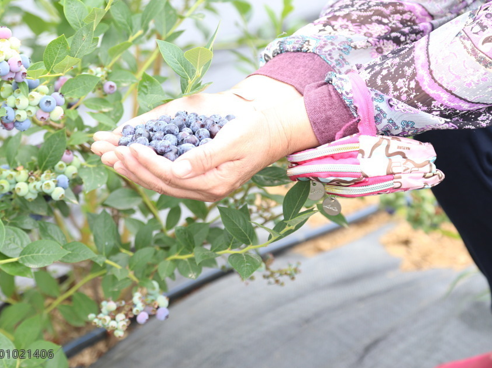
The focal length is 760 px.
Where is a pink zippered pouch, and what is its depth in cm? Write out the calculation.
Pixel: (367, 158)
Endpoints: (287, 156), (434, 160)
Apparent size = √((434 − 287)² + (160 − 156)²) = 147 px
True size ≈ 11.6 cm
Distance from the camera = focal length × true size ÷ apparent size = 760 × 11.6 ÷ 147 = 60.0 cm
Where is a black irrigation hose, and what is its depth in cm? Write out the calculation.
Pixel: (220, 273)
Endpoints: (63, 349), (375, 205)
Apparent size = √((375 − 63)² + (349 − 205)²) = 344 px
True size ≈ 47.9 cm
Distance from the camera = focal length × true size ÷ apparent size = 760 × 47.9 ÷ 344 = 105.8 cm
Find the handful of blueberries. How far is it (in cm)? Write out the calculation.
Pixel: (174, 132)
Endpoints: (119, 141), (234, 117)
Apparent size = √((234 − 119)² + (141 − 117)²) = 117 px
True size ≈ 9.1 cm
Distance from the camera = focal length × true size ÷ apparent size = 760 × 9.1 ÷ 117 = 59.1 cm
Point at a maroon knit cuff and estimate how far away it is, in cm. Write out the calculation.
Pixel: (296, 69)
Endpoints: (249, 75), (333, 69)
Apparent size = √((333 − 249)² + (75 − 69)²) = 84 px
True size ≈ 7.3 cm
Distance from the camera = focal length × true size ÷ apparent size = 760 × 7.3 ÷ 84 = 66.0 cm
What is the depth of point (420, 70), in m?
0.605
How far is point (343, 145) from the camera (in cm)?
59.4
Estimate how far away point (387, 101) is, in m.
0.613
